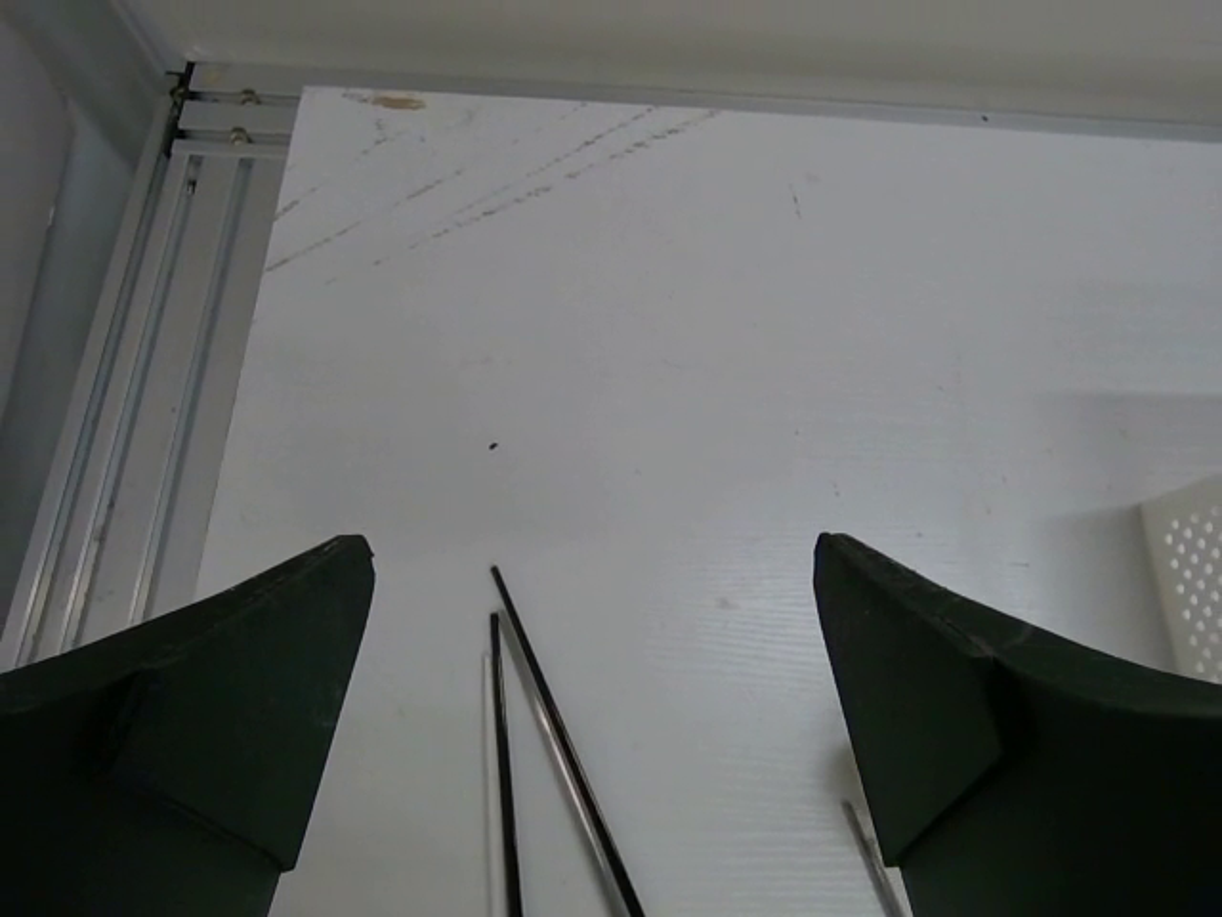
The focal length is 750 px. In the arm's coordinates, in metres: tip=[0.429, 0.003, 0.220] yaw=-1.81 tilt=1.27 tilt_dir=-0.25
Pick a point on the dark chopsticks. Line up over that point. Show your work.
Dark chopsticks: pixel (554, 746)
Spot straight below the gripper: (582, 671)
Error right in the image: about -0.012 m
Error up in the image: about -0.033 m
Image right, in the arm's axes = (cos(yaw), sin(yaw)) = (cos(-1.81), sin(-1.81)) = (-0.237, -0.972)
Image up, in the arm's axes = (-sin(yaw), cos(yaw)) = (0.972, -0.237)
Move = error right * image right + error up * image up = -0.012 * (-0.237, -0.972) + (-0.033) * (0.972, -0.237) = (-0.029, 0.019) m
Goal = tip + move = (0.429, 0.003) + (-0.029, 0.019) = (0.400, 0.022) m
Length of the move = sqrt((-0.029)^2 + 0.019^2) = 0.035 m
Lined up before the move (within 0.02 m)? 0.035 >= 0.02, so no
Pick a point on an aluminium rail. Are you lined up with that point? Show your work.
Aluminium rail: pixel (115, 459)
Spot straight below the gripper: (582, 671)
Error right in the image: about -0.242 m
Error up in the image: about 0.105 m
Image right, in the arm's axes = (cos(yaw), sin(yaw)) = (cos(-1.81), sin(-1.81)) = (-0.237, -0.972)
Image up, in the arm's axes = (-sin(yaw), cos(yaw)) = (0.972, -0.237)
Move = error right * image right + error up * image up = -0.242 * (-0.237, -0.972) + 0.105 * (0.972, -0.237) = (0.159, 0.210) m
Goal = tip + move = (0.429, 0.003) + (0.159, 0.210) = (0.588, 0.213) m
Length of the move = sqrt(0.159^2 + 0.210^2) = 0.263 m
Lined up (within 0.02 m)? 0.263 >= 0.02, so no
